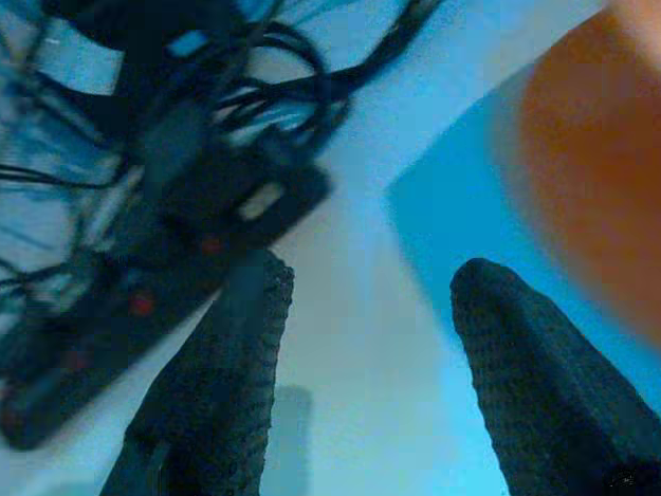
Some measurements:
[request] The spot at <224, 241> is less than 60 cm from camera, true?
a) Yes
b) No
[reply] a)
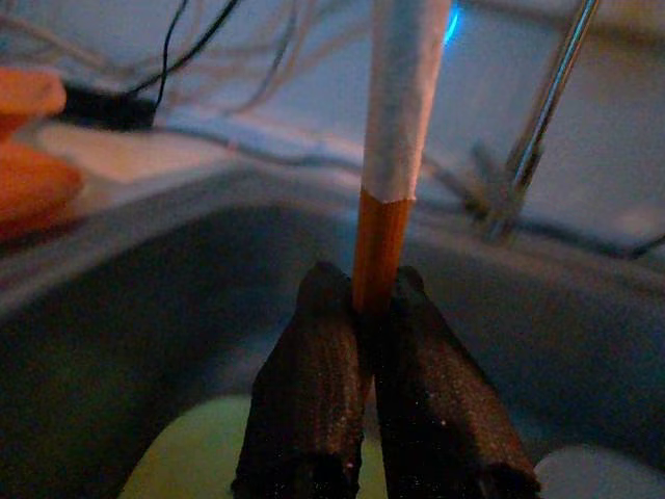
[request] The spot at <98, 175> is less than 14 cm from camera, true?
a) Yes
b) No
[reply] b)
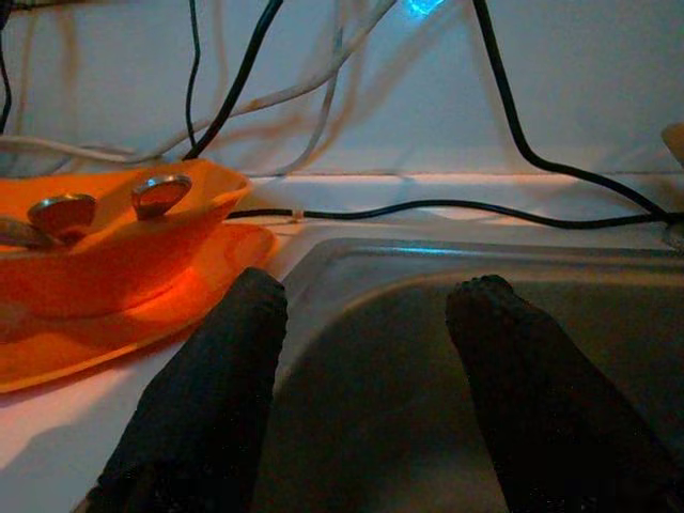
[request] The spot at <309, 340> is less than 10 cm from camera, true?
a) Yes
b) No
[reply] b)
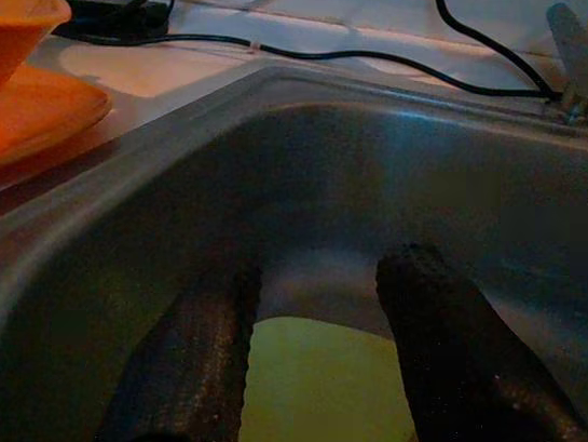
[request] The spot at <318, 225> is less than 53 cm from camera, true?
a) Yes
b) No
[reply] a)
